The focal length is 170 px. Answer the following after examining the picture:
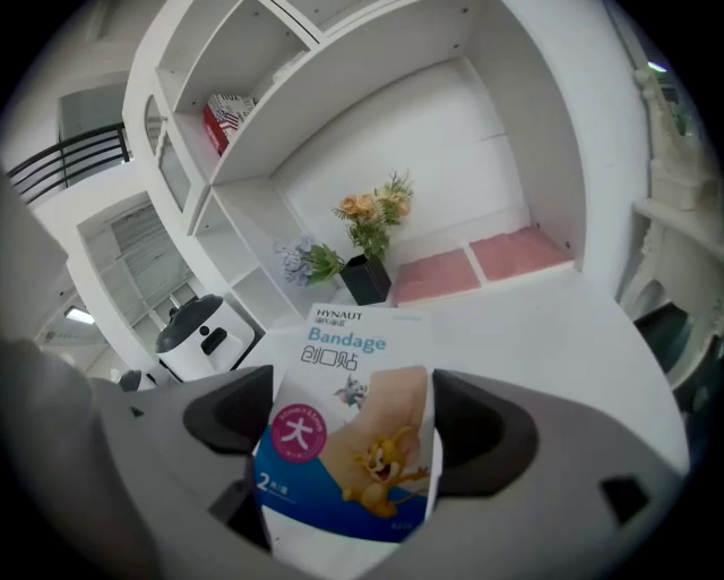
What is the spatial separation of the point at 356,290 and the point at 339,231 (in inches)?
9.46

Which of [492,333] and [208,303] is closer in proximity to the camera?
[492,333]

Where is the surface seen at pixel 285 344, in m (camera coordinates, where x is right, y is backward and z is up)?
(-0.228, -0.525, -0.187)

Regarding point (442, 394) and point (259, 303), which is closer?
point (442, 394)

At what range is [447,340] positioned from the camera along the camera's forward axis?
26.6 centimetres

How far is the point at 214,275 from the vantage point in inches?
42.29

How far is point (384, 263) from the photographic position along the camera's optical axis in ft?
1.886

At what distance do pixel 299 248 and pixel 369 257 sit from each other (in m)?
0.158

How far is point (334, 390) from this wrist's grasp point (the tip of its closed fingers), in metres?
0.027

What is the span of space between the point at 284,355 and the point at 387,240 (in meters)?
0.438

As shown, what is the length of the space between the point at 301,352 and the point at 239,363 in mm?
1070

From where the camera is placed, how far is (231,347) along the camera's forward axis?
0.832 metres

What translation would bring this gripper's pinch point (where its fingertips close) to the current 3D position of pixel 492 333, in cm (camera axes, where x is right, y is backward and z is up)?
(23.0, -12.0, -2.0)

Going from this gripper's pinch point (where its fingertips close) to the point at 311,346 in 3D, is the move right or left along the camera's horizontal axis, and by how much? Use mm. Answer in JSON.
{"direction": "left", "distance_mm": 19}

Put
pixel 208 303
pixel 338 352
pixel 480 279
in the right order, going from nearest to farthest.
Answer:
pixel 338 352
pixel 480 279
pixel 208 303

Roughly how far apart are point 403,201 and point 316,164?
1.079ft

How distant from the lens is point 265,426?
6.7 centimetres

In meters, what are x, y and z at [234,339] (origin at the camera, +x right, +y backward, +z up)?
(-0.709, -0.865, -0.302)

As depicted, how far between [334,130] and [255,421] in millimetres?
609

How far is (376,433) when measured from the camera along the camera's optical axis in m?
0.065

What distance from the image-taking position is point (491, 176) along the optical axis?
0.327 meters

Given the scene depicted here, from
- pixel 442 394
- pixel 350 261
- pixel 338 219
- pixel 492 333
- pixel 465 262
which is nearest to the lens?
pixel 442 394

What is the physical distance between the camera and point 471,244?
17.16 inches

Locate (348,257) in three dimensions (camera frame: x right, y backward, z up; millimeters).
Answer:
(-22, -632, 115)

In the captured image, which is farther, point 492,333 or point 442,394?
point 492,333

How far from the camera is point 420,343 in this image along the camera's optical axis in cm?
9.2

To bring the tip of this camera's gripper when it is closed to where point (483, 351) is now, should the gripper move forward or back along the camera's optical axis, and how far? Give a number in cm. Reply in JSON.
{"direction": "forward", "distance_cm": 10.7}
